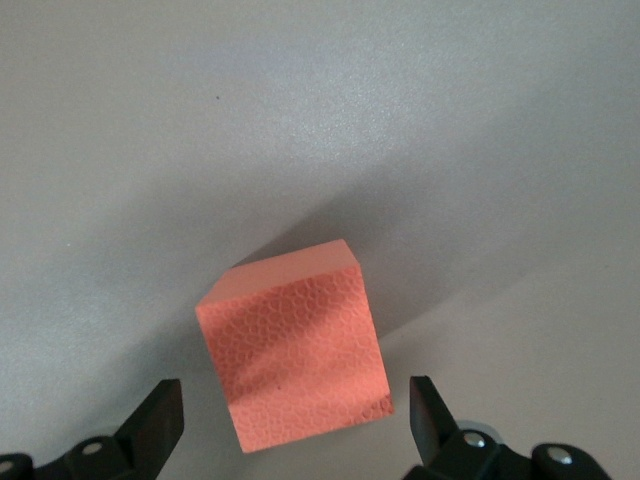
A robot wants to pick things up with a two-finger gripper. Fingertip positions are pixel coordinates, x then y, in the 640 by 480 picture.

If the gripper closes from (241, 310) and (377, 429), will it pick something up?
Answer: No

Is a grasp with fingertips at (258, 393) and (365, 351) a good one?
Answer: No

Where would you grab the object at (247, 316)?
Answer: [[208, 355], [390, 306]]

